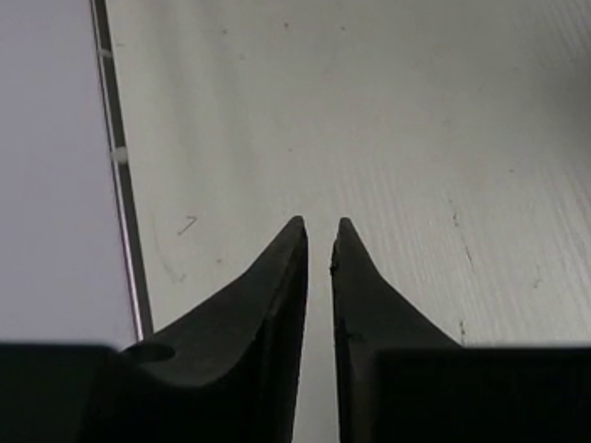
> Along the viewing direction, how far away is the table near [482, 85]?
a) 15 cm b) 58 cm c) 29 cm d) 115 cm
c)
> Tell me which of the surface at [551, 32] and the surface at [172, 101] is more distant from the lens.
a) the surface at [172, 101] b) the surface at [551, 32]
a)
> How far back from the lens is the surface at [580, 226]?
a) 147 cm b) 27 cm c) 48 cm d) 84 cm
b)
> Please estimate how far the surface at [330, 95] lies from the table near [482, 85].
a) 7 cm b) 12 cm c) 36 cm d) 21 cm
a)
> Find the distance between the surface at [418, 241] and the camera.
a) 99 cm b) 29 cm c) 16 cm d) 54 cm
b)
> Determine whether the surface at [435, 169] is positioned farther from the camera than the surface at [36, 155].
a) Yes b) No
b)
